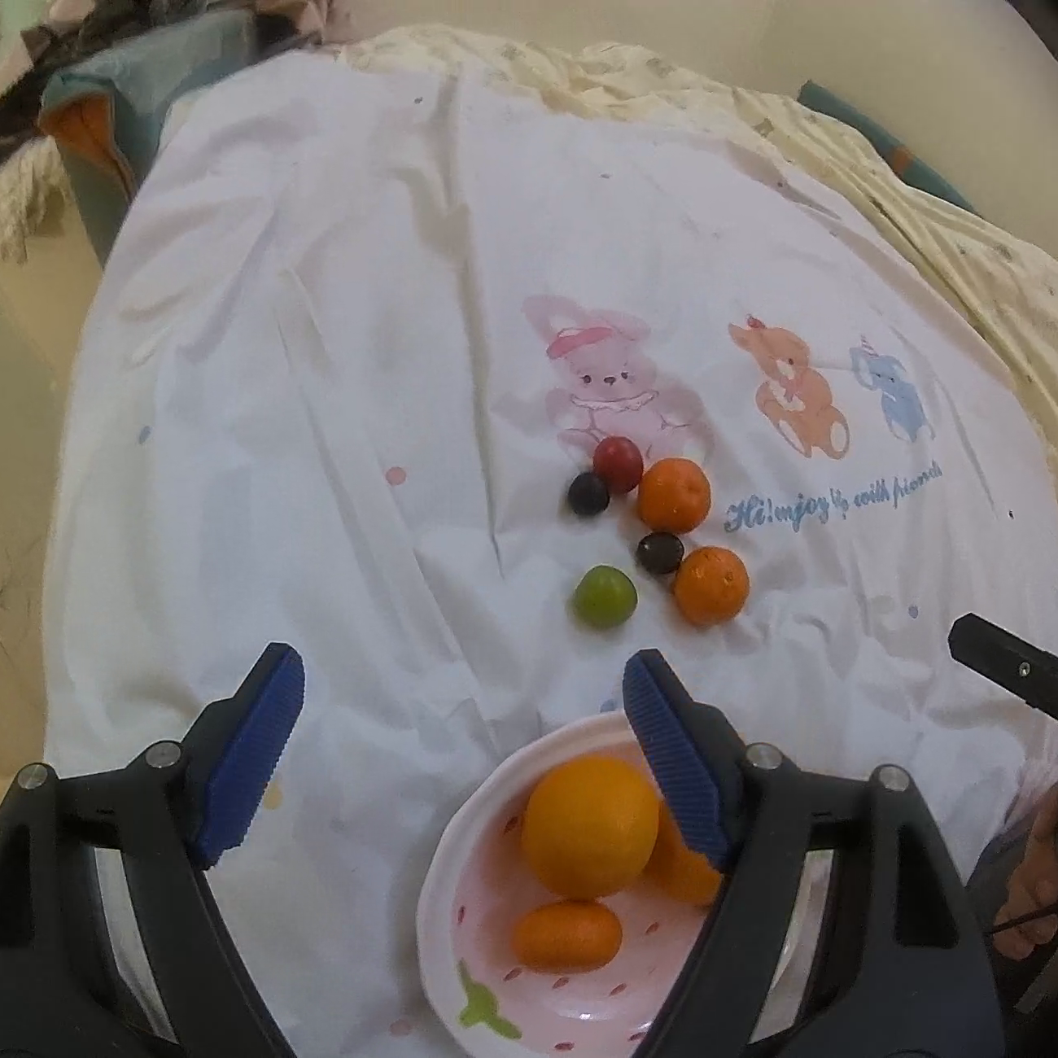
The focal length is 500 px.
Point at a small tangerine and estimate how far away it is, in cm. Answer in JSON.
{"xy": [567, 937], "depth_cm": 14.2}
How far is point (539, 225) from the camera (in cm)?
37.6
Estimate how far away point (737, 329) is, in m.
0.348
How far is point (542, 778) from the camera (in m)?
0.197
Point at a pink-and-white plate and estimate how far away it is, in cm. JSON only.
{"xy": [460, 912], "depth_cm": 16.4}
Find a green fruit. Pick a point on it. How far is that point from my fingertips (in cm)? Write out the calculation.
Where the fingertips would meet: at (462, 653), depth: about 13.1 cm
Green fruit: at (604, 596), depth: about 23.4 cm
Ahead = object depth - fingertip depth = 23.4 - 13.1 = 10.3 cm
Right of the fingertips: about 6.9 cm
Down from the fingertips: about 0.1 cm
Total distance = sqrt(ahead^2 + right^2 + down^2) = sqrt(10.3^2 + 6.9^2 + 0.1^2) = 12.4 cm
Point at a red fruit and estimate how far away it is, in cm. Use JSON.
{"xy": [616, 462], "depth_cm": 27.3}
